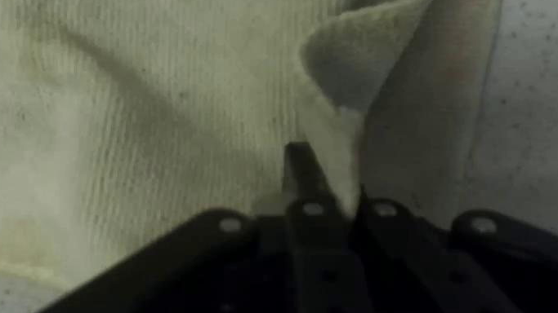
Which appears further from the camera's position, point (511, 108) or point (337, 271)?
point (511, 108)

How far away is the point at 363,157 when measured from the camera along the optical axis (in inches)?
8.00

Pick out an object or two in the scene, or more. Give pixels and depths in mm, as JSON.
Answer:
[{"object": "towel", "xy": [164, 15], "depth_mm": 172}, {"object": "wrinkle", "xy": [120, 77], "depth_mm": 175}]

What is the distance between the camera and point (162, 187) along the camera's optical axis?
0.596ft

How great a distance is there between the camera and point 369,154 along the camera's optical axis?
7.99 inches

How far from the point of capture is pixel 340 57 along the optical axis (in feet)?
0.56

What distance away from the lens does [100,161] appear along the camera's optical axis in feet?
0.58

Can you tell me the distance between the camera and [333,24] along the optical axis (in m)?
0.17

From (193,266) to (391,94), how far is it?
10.8 centimetres

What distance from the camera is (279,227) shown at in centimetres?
13.2

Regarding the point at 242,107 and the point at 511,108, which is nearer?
the point at 242,107

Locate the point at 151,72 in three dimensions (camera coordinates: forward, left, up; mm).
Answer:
(178, 39, 25)

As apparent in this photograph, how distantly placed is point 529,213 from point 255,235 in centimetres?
13.0

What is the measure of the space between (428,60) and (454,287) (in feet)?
0.34

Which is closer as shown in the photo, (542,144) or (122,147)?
(122,147)

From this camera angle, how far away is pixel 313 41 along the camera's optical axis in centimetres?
16.7

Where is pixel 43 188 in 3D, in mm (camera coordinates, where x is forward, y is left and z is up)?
(188, 76, -11)
